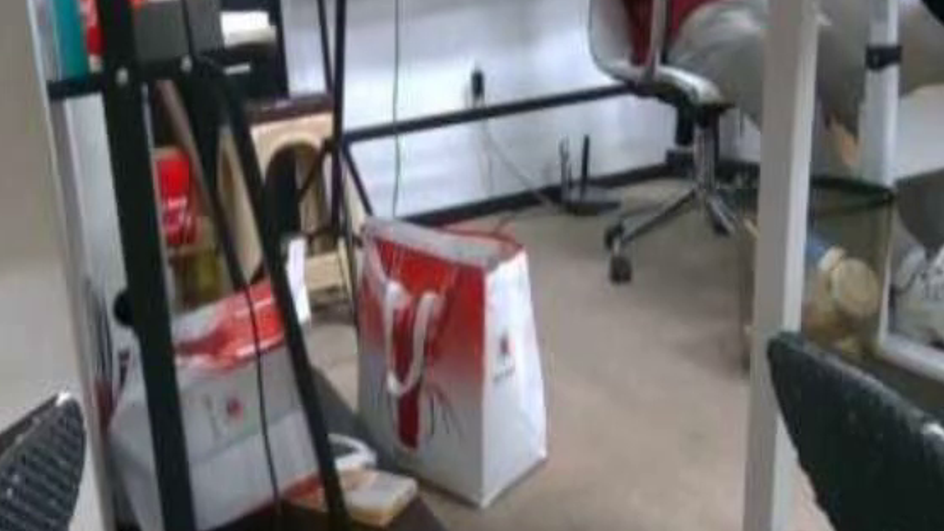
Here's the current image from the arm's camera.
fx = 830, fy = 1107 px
Distance of the bag located at (451, 382) from the lens? Roughly is fine. Write numbers in words. Answer: One hundred twenty-nine centimetres.
Not the length, the width: how wide is the bag located at (451, 382)? Roughly is fine. Write numbers in words. Answer: Thirty-one centimetres.
